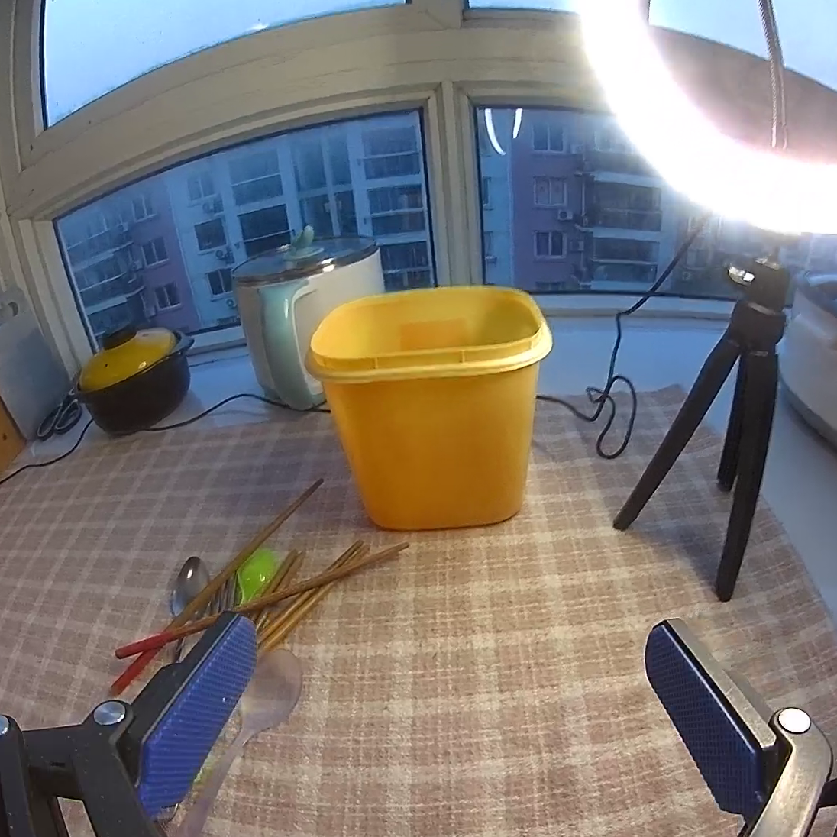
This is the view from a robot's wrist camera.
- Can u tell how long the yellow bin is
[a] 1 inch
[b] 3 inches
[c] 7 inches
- [c]
